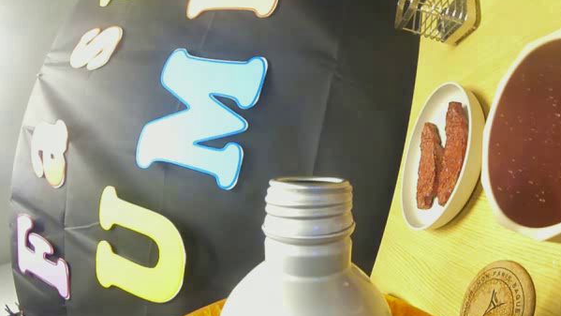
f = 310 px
1. I'd like the distance from the camera to the silver bottle at (305, 313).
8 cm.
2. Give the depth of the spot at (74, 199) relative to the camera.
77 cm.
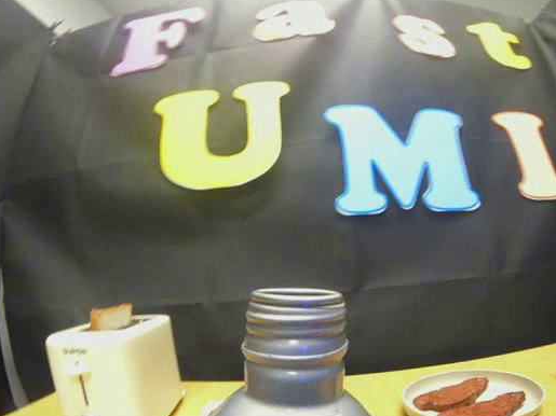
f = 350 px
3. I'd like the distance from the camera to the spot at (283, 254).
69 cm.
4. Give the depth of the spot at (86, 365) relative to the camera.
32 cm.
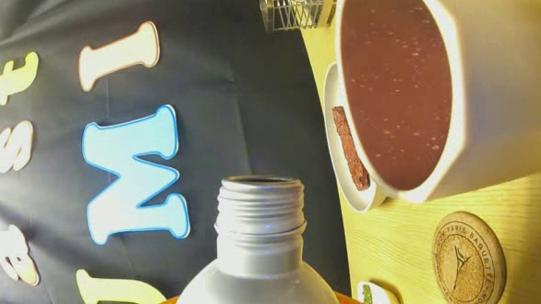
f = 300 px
5. I'd like the distance from the camera to the spot at (173, 287).
62 cm.
6. Give the depth of the coaster at (469, 263) relative to the camera.
16 cm.
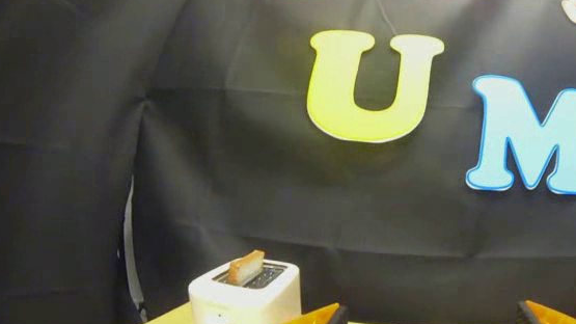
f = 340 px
7. I'd like the distance from the camera to the white toaster at (244, 304).
40 cm.
8. Give the depth of the spot at (450, 36) relative to the camera.
71 cm.
